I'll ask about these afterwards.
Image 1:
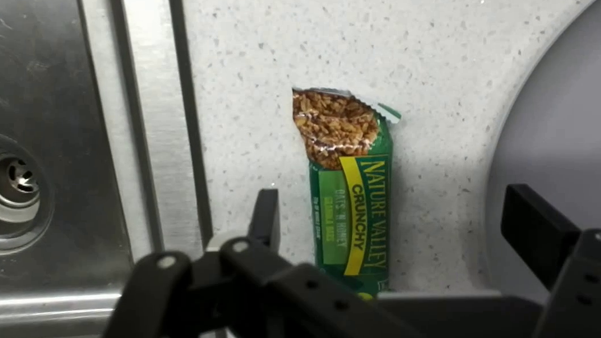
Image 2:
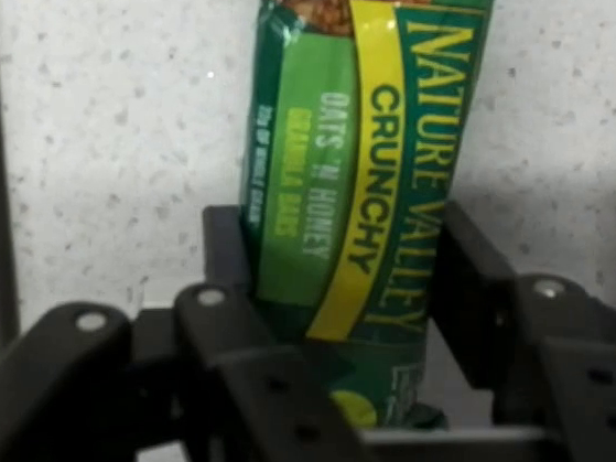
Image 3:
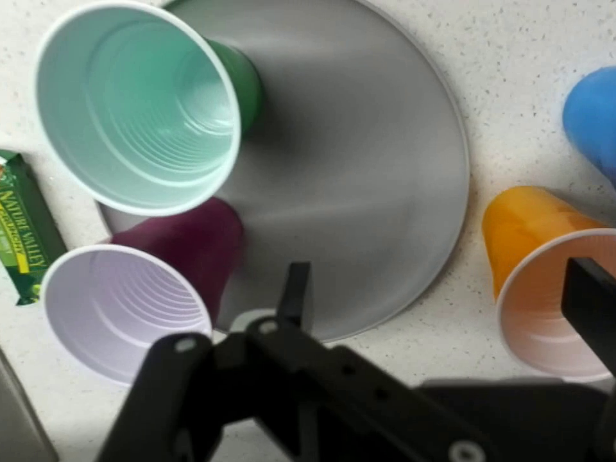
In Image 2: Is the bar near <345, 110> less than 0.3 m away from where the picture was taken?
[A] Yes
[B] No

A

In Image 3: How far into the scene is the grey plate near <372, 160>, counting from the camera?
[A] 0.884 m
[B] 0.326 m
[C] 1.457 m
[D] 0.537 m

B

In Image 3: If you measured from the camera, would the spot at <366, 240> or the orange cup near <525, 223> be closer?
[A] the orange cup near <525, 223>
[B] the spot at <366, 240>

A

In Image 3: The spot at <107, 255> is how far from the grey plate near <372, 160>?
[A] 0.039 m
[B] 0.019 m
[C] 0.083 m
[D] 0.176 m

D

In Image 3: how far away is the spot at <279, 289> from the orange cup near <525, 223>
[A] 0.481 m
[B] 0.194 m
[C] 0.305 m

B

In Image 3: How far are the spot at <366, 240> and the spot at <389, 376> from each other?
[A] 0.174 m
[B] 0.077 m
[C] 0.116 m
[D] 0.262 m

D

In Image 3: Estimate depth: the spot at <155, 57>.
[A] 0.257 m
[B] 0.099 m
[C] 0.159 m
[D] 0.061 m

A

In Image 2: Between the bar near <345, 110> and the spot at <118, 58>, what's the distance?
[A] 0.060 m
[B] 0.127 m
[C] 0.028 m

A

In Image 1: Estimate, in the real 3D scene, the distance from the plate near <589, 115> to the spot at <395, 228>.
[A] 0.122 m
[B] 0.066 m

A

